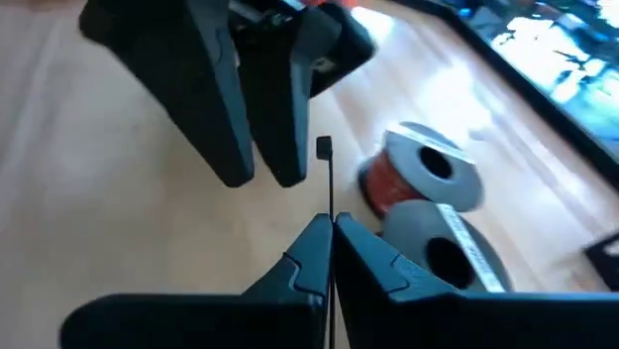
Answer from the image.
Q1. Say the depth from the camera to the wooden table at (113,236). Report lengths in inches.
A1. 4.9

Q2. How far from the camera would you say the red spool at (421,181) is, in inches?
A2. 6.5

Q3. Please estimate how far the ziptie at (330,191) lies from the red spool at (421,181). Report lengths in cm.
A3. 4.7

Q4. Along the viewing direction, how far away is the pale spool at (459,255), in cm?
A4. 14.4

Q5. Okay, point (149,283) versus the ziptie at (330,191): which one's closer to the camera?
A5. point (149,283)

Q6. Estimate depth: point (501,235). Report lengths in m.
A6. 0.211

